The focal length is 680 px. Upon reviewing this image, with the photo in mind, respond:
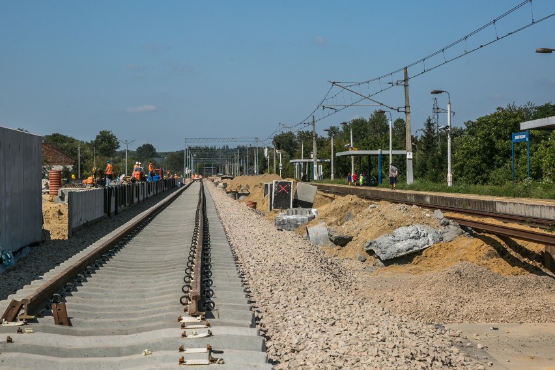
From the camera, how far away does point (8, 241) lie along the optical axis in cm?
1341

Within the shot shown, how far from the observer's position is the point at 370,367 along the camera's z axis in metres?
6.41

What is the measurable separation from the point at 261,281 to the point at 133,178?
40.4 metres

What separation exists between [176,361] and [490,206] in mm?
19783

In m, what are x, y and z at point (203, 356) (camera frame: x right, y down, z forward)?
(-0.61, 1.41, 5.61)

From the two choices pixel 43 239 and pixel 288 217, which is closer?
pixel 43 239

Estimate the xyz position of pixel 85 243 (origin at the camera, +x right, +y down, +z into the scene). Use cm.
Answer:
(-479, 146, 1709)

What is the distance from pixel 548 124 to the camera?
27.9m

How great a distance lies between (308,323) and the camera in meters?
8.30

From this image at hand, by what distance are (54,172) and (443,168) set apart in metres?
51.3

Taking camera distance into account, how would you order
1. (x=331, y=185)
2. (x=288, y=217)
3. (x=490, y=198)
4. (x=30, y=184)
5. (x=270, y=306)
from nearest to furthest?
(x=270, y=306)
(x=30, y=184)
(x=288, y=217)
(x=490, y=198)
(x=331, y=185)

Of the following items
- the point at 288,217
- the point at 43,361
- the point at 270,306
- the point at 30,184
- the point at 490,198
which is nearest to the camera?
the point at 43,361

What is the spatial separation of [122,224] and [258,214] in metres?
10.7

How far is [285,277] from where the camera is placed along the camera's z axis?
39.3ft

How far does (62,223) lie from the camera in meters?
21.6

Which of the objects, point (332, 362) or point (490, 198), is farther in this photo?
point (490, 198)

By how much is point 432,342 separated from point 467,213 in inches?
573

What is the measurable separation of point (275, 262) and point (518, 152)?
1915 inches

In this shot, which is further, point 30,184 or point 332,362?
point 30,184

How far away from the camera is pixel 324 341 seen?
7.31 metres

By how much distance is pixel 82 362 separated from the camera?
5.57 meters

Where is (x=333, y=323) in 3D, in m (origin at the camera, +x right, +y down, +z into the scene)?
(0.68, 1.68, 8.30)

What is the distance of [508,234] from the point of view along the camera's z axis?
14.2 metres
